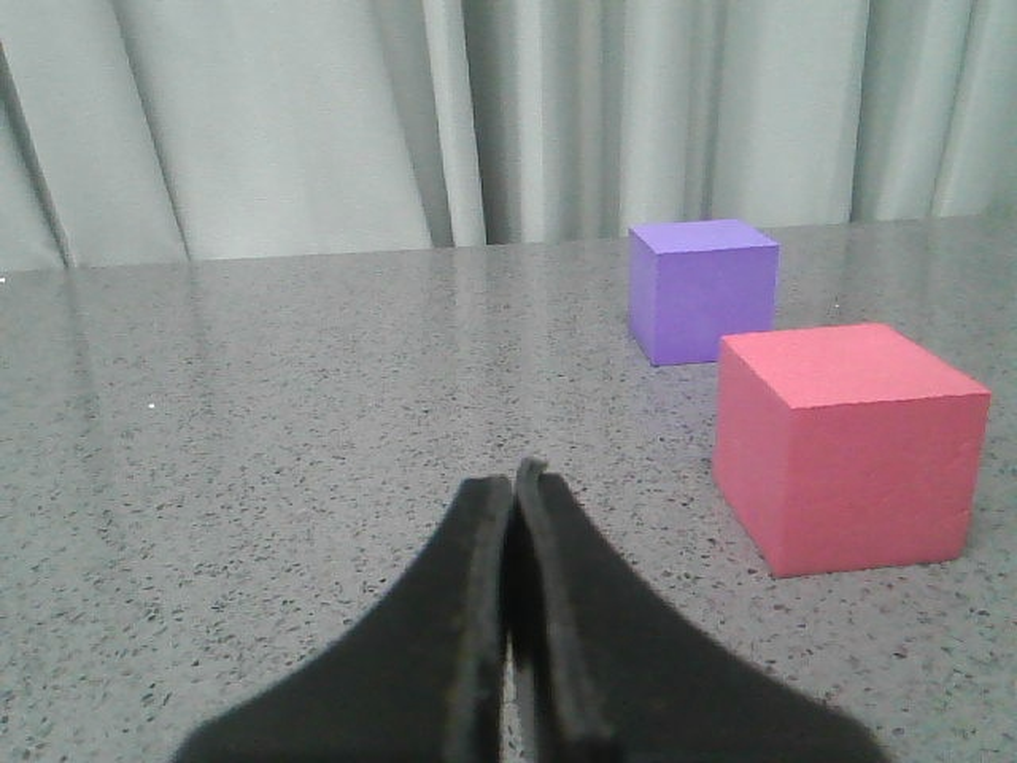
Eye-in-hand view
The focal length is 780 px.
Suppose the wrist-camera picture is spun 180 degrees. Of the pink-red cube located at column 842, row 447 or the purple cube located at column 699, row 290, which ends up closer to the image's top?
the pink-red cube
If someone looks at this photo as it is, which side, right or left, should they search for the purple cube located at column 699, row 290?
right
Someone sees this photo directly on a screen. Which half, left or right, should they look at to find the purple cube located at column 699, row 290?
right
